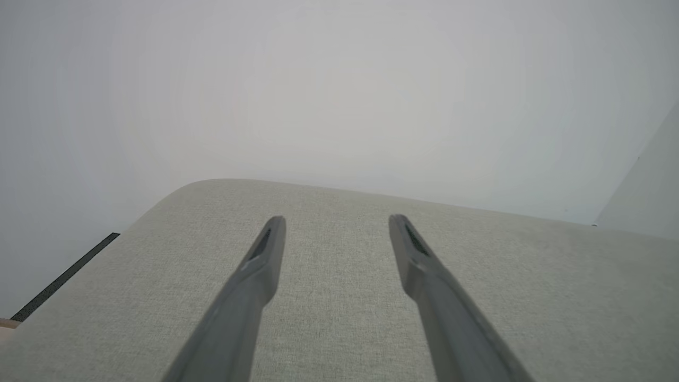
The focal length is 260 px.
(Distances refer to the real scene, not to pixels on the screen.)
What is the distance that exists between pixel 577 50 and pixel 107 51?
2.888ft

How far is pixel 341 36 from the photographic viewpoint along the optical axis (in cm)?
46.7

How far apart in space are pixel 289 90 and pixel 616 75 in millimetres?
662

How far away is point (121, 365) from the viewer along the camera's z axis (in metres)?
0.177

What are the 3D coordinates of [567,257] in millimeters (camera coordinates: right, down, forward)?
(301, 99, 327)

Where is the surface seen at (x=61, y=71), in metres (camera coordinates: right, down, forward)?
(-0.528, -0.212, 0.471)

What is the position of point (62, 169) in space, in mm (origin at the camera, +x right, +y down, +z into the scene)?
(-596, -26, 542)

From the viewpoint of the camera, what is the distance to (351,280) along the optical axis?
0.265 meters

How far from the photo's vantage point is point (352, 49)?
0.477 meters

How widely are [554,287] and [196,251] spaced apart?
397mm

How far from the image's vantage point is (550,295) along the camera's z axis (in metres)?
0.267

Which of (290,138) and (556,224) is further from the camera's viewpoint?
(290,138)

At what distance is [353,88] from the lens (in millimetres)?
510

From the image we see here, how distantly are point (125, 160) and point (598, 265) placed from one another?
851mm

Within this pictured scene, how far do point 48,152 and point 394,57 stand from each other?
2.405ft

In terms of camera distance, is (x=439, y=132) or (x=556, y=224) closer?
(x=556, y=224)

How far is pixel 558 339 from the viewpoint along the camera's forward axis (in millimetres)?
226

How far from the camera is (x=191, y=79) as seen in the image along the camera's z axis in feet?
1.612

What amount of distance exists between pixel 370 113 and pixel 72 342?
51.2 cm

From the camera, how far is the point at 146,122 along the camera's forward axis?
1.720 feet
